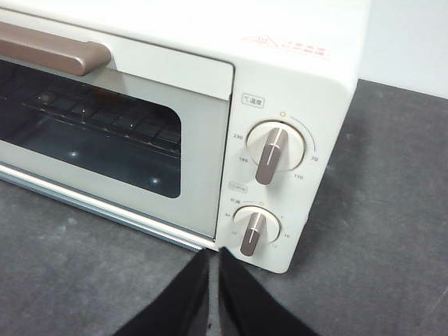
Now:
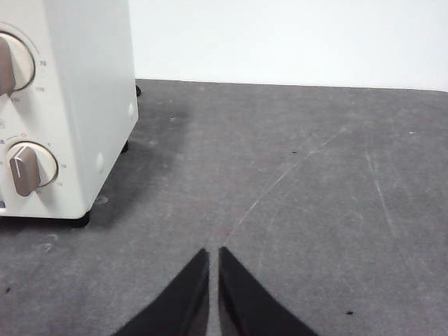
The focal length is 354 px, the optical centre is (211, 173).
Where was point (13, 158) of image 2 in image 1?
[251, 228]
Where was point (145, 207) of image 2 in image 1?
[327, 258]
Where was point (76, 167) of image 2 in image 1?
[298, 239]
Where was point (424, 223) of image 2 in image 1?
out of view
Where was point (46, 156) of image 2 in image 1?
[274, 225]
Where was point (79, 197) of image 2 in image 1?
[286, 259]
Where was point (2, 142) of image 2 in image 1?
[238, 202]
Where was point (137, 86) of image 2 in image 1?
hidden
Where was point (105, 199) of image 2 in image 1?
hidden
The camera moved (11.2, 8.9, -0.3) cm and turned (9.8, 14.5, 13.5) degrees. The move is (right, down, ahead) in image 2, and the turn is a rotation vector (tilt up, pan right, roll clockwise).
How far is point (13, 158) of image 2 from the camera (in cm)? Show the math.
Match in image 1: (251, 228)
Lens distortion: small
With the camera's turn undone = (251, 228) rotated by (-9.8, -14.5, -13.5) degrees = (181, 291)
Shift in x = 181 - 13 = 168 px
Pixels from centre = 181 - 211 = -30 px
Depth = (focal length * move right - pixels from centre * move ahead) / shift = (354 * 11.2 - (-30) * (-0.3)) / 168 = (3964.8 - 9) / 168 = 3955.8 / 168 = 23.5 cm
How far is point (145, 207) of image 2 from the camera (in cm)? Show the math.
Match in image 1: (327, 258)
Lens distortion: small
With the camera's turn undone = (327, 258) rotated by (-9.8, -14.5, -13.5) degrees = (261, 299)
Shift in x = 261 - 145 = 116 px
Pixels from centre = 261 - 211 = 50 px
Depth = (focal length * move right - pixels from centre * move ahead) / shift = (354 * 11.2 - 50 * (-0.3)) / 116 = (3964.8 - (-15)) / 116 = 3979.8 / 116 = 34.3 cm
